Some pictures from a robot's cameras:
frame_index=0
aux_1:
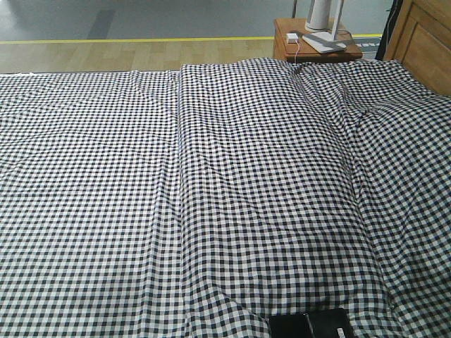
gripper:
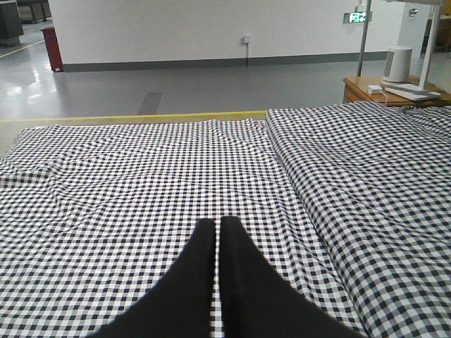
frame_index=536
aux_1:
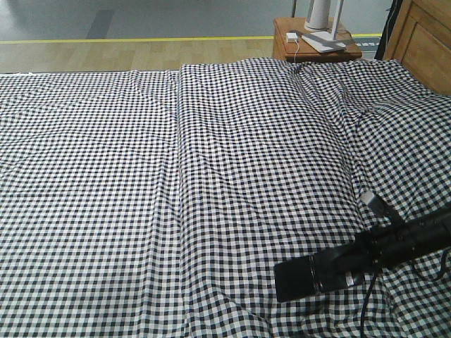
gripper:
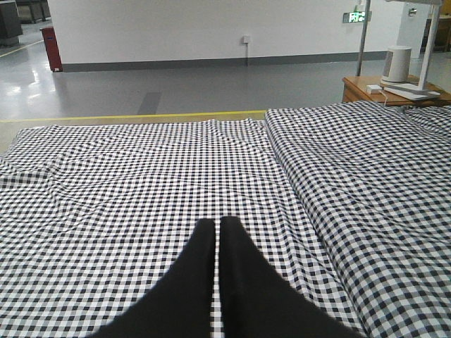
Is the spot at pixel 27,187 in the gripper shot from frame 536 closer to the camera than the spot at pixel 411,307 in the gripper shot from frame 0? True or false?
False
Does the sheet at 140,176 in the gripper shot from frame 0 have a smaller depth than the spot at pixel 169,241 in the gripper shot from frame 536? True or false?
False
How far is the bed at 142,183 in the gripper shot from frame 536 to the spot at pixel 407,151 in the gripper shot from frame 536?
0.765 m
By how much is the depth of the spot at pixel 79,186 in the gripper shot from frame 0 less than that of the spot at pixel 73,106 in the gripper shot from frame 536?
2.347 m
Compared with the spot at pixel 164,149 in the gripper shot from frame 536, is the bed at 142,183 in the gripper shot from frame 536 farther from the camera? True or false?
False
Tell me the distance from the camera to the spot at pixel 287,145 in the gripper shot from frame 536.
1.124 m
